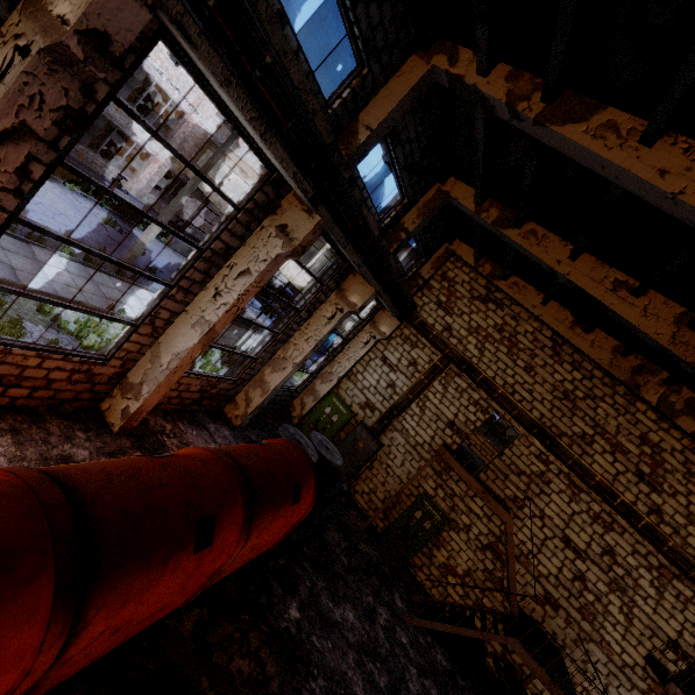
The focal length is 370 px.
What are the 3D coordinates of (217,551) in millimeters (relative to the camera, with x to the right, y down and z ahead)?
(-1987, 3100, 5679)

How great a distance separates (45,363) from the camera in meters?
6.61

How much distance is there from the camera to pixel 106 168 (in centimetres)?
2284

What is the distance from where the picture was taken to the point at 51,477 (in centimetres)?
404

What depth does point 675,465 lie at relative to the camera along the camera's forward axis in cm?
1230

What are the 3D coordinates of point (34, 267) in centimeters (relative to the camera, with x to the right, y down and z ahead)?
(-993, -254, 1166)

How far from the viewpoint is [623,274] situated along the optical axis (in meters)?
9.55

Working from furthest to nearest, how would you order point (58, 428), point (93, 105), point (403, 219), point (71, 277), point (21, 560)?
point (71, 277) > point (403, 219) > point (58, 428) > point (93, 105) > point (21, 560)

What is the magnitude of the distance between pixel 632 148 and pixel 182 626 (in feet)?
34.4

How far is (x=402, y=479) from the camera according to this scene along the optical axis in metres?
14.9

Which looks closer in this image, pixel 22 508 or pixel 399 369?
pixel 22 508

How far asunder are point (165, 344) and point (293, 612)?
6468mm

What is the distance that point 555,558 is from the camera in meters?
12.9

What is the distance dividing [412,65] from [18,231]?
13743 mm

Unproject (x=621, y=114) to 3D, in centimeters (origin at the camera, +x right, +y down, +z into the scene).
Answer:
(436, -371, 596)

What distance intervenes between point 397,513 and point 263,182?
12810 mm

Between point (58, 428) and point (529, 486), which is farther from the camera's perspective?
point (529, 486)

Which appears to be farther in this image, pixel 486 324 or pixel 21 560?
pixel 486 324

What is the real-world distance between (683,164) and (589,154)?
4.11ft

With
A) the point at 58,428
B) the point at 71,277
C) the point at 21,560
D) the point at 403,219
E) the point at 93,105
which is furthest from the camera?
the point at 71,277

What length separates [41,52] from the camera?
335 cm

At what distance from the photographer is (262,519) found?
683 cm

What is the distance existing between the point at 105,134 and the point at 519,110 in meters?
31.7
